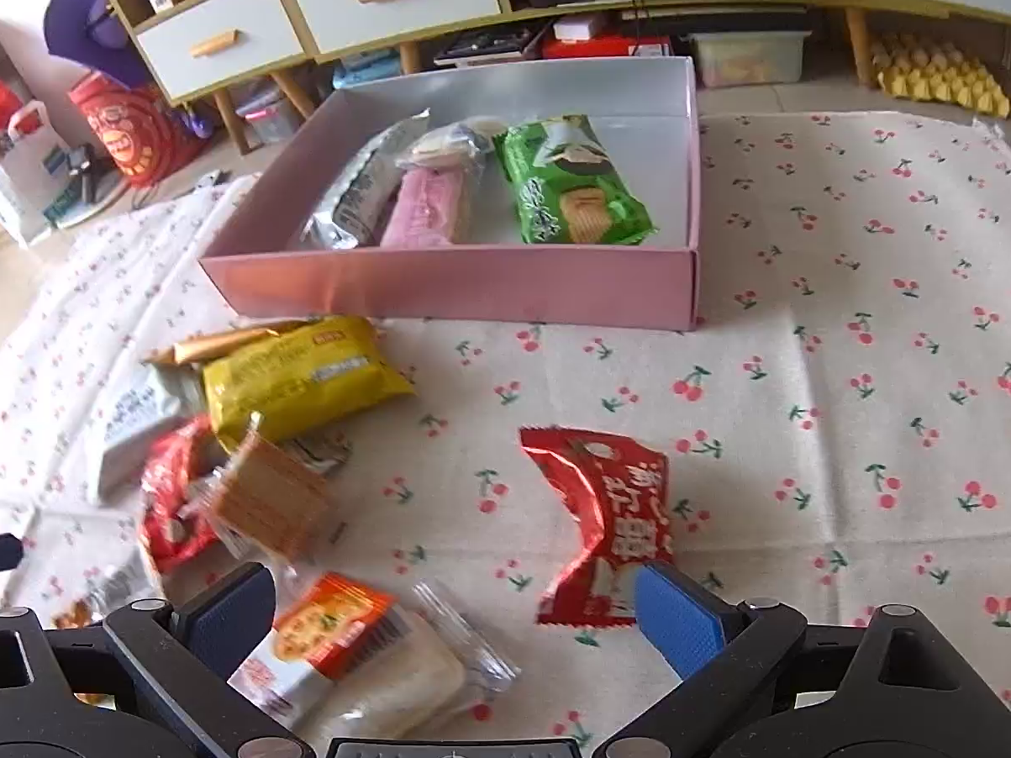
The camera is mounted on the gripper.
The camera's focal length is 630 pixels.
Query: If a scanner read this picture from top to bottom, which of the yellow packet at x=299, y=377 or the green packet at x=568, y=184 would get scanned last?
1. the green packet
2. the yellow packet
Result: 2. the yellow packet
Query: If the image's left-right axis were kept as is, which side of the red wrapper would the cracker pack be on: left or right?
1. left
2. right
Result: 1. left
Query: Which way should a wrist camera swing, left or right, to re-center its view from the red wrapper to the yellow packet at x=299, y=377?
1. left
2. right
Result: 1. left
Query: Flicking between left and right images of a stereo camera here, which would appear to jump more: the green packet at x=568, y=184 or the red wrapper?
1. the red wrapper
2. the green packet
Result: 1. the red wrapper
Query: Suppose the image were accidentally flipped top-to-bottom. On which side of centre would the yellow packet at x=299, y=377 then be, right or left?
1. left
2. right
Result: 1. left
Query: If the image were rotated 180 degrees, which side of the cracker pack would the green packet at x=568, y=184 be on, left or right?
1. right
2. left
Result: 2. left
